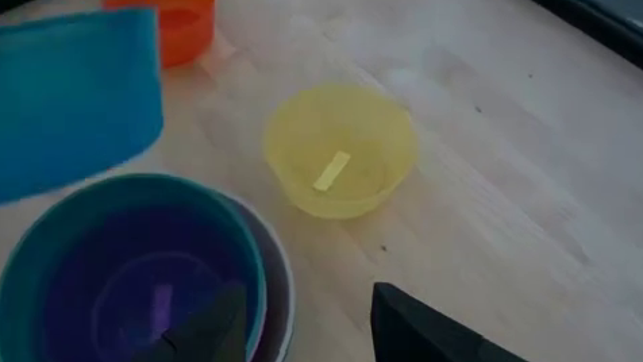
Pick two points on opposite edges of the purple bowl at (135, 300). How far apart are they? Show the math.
Real size ≈ 12.6 cm
Edge pixels: (42, 346), (213, 220)
Apparent size = √((213 - 42)² + (346 - 220)²) = 212 px
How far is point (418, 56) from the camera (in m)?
0.447
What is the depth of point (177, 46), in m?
0.440
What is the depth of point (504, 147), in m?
0.390
